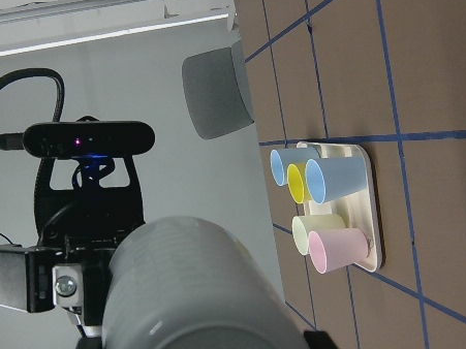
grip width for the cup at pixel 336,248 (m)	0.065
sensor-to-white tray at pixel 356,207 distance (m)	0.845
distance from the cup at pixel 336,248 to the white tray at pixel 356,207 (m)	0.089
